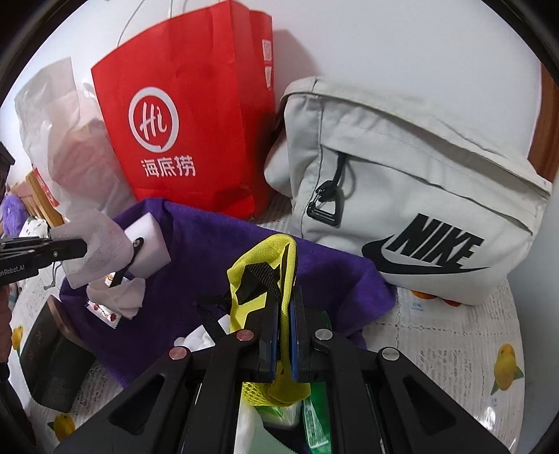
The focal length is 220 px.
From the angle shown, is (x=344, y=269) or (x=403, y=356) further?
(x=344, y=269)

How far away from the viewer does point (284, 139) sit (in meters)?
0.23

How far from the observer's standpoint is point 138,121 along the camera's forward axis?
189mm

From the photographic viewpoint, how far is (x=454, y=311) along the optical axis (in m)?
0.18

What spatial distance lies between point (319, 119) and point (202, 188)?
0.16 m

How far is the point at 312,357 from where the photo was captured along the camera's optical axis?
7.1 centimetres

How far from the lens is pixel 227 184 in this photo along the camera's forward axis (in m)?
0.24

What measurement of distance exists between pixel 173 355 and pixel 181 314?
14.9cm

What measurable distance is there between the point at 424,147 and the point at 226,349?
0.612ft

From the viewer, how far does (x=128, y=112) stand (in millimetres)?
181

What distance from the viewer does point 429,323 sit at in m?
0.18

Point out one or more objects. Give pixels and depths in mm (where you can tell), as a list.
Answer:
- dark box [49,367]
- pouch [94,241]
- towel [196,279]: 222 mm
- grey Nike bag [419,196]: 145 mm
- small yellow mesh bag [262,269]

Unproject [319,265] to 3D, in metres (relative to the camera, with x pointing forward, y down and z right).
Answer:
(0.208, 0.028, 0.034)

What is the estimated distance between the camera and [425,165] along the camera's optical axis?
138 millimetres

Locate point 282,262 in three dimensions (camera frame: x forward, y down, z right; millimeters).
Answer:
(124, 15, -1)

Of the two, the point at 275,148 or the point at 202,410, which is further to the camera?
the point at 275,148

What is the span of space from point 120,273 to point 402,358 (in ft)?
0.88

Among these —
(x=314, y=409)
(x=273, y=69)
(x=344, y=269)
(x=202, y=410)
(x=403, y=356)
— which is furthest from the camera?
(x=273, y=69)
